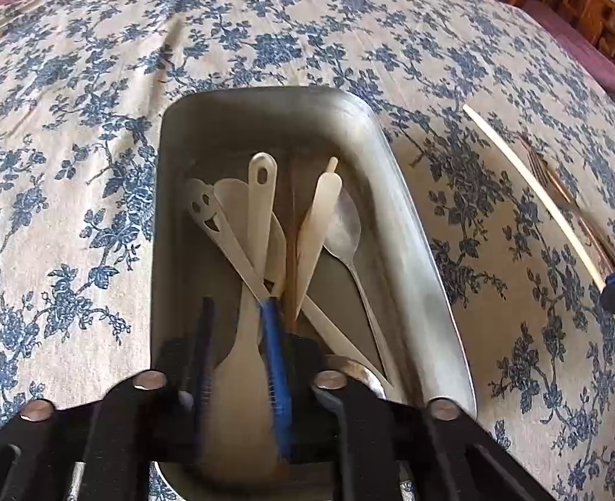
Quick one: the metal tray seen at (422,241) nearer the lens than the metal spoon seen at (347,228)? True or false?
True

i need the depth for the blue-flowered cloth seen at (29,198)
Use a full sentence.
The distance from the camera to the blue-flowered cloth seen at (29,198) is 20.2 centimeters.

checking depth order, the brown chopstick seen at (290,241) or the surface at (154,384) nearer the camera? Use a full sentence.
Looking at the brown chopstick seen at (290,241) and the surface at (154,384), what sits nearer the lens is the surface at (154,384).

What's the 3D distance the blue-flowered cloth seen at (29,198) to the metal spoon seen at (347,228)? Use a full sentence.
The direct distance between the blue-flowered cloth seen at (29,198) and the metal spoon seen at (347,228) works out to 21.2 centimeters.

